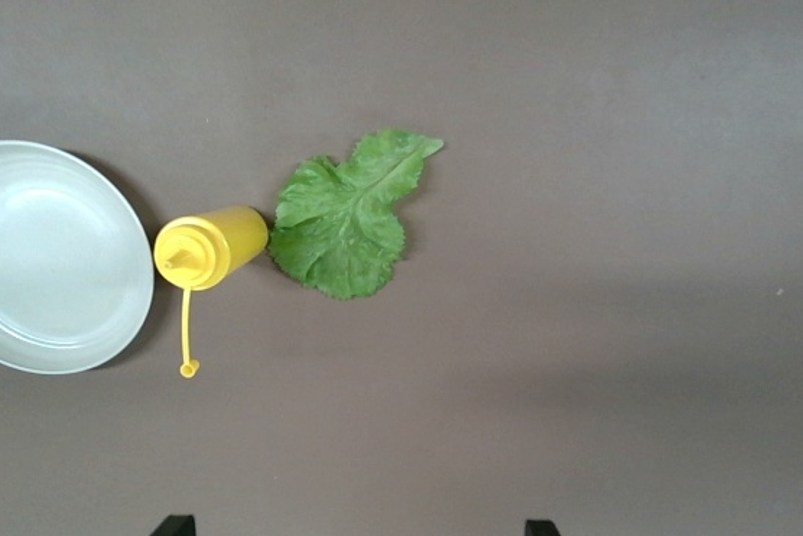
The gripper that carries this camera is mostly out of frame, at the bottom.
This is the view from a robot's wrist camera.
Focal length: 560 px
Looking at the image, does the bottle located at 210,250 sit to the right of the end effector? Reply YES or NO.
NO
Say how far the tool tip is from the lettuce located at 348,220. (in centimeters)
The straight-line distance between the gripper tips and the lettuce located at 348,220 is 34.8 cm.
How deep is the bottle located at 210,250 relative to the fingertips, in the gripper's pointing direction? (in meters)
Moving straight along its axis, the tool tip reaches the level of the bottle located at 210,250 after 0.196 m.
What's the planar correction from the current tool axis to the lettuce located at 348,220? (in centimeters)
In the gripper frame, pointing the fingers straight at the lettuce located at 348,220 calls for a shift of 3.2 cm to the left and 11.5 cm up.
